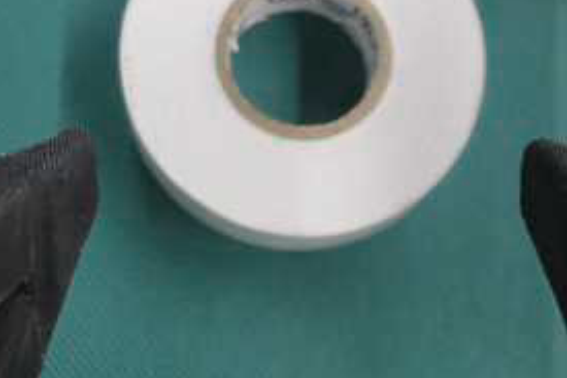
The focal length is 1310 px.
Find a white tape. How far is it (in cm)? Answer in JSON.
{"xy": [180, 67], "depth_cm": 26.5}
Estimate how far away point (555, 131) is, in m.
0.287
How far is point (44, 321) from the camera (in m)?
0.148
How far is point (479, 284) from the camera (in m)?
0.277
